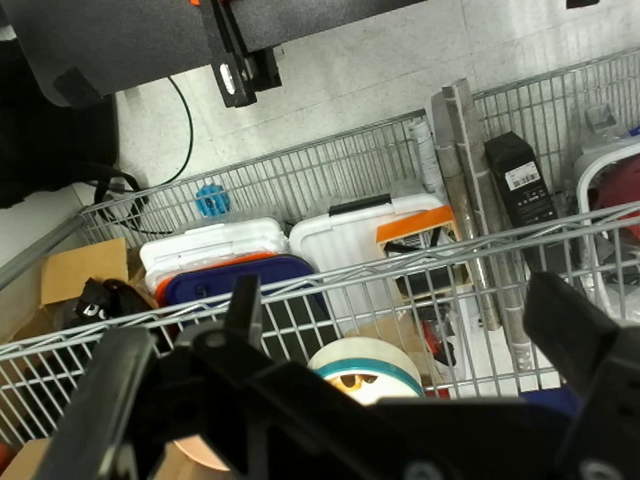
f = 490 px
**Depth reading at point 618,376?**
0.093 meters

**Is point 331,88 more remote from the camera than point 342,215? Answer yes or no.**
Yes

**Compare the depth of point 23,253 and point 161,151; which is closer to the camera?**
Point 23,253

